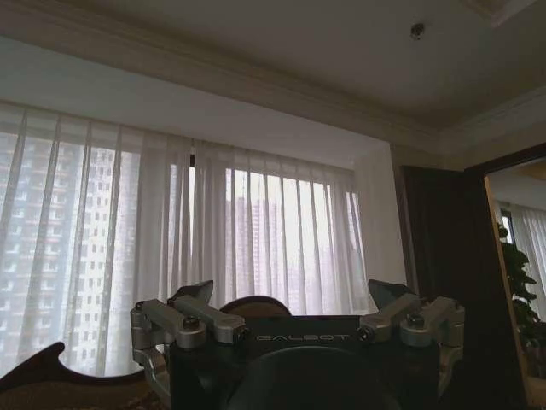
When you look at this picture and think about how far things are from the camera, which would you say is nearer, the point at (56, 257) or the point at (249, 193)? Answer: The point at (56, 257).
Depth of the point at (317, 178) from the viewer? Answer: 343 centimetres.
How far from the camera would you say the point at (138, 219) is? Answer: 243 centimetres.
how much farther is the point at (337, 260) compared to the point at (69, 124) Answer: 99 centimetres.
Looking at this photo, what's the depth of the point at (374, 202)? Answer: 277 centimetres.
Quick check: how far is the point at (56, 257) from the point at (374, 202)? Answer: 232 centimetres.
